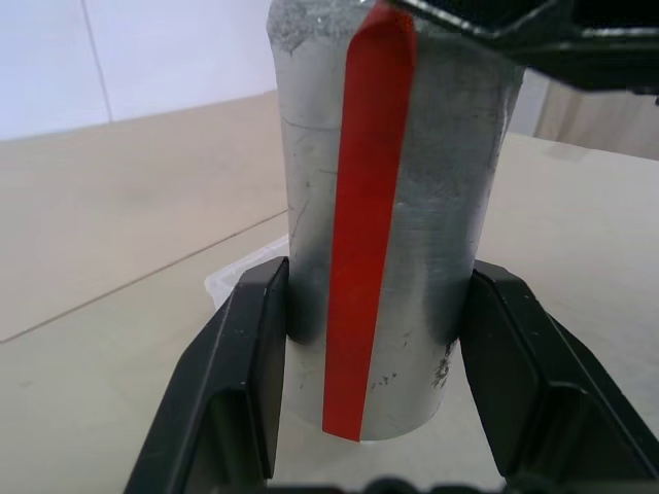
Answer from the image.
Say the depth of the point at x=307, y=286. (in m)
Approximately 0.08 meters.
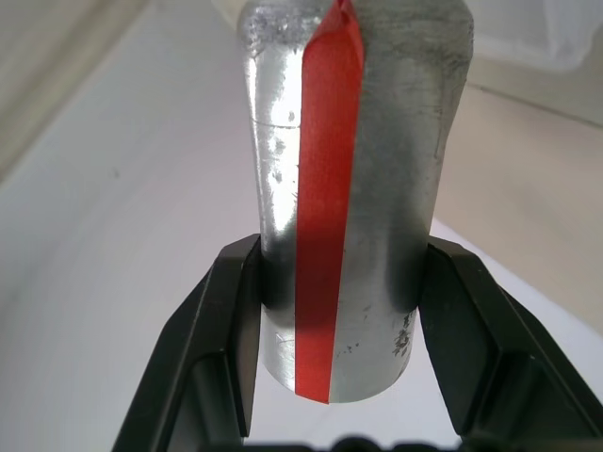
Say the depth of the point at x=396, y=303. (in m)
Approximately 0.08 meters.
